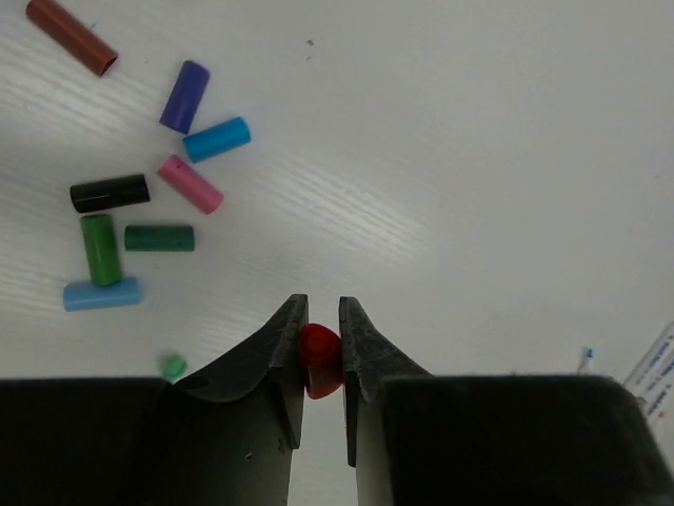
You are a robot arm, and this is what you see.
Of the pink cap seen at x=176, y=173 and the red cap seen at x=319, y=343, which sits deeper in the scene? the pink cap
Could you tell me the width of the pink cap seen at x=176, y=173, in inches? The pink cap seen at x=176, y=173: about 0.5 in.
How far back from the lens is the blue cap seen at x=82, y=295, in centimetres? Around 18.3 cm.
